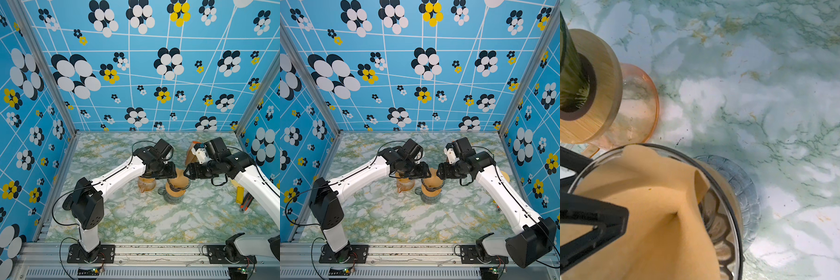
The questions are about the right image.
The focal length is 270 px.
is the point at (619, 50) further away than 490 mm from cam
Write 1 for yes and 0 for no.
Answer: 0
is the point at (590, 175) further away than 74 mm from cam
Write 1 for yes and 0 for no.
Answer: 1
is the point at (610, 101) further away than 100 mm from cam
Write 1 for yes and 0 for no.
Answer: 1
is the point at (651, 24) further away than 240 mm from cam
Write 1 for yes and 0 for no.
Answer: 1
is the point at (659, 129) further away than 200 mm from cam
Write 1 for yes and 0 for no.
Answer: 1
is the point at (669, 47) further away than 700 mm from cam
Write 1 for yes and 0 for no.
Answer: 0
